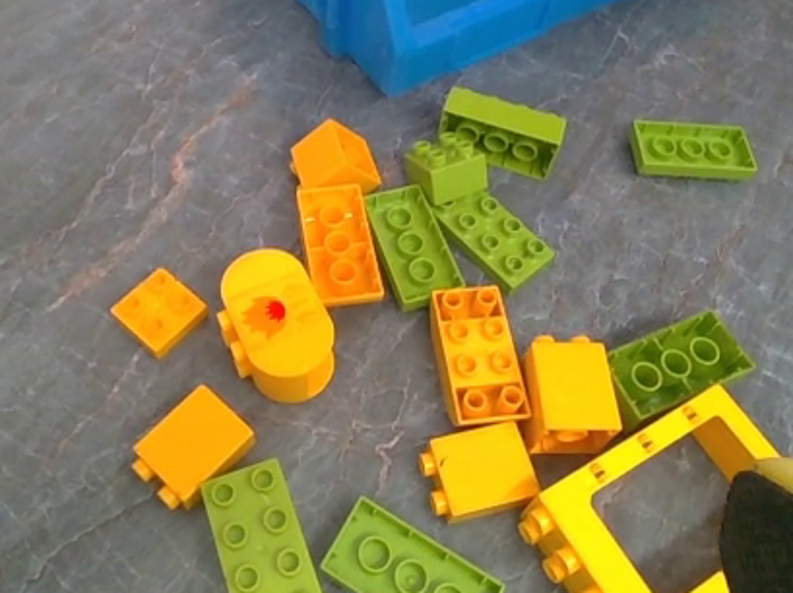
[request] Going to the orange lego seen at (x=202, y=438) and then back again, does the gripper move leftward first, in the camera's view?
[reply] yes
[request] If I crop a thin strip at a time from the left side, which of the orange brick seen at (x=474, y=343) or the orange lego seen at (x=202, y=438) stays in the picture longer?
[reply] the orange brick
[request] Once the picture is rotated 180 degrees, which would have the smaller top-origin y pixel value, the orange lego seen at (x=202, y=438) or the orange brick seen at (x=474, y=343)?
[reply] the orange lego
